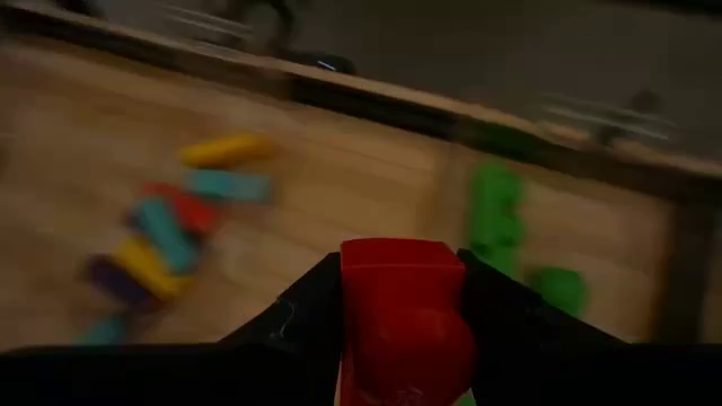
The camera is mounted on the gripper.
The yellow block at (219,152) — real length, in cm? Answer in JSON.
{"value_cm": 8.2}
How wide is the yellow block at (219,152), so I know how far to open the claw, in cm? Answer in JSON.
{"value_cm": 2.5}
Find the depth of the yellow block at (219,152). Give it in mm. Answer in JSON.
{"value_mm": 334}
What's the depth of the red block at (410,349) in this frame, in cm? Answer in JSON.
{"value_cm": 7.8}
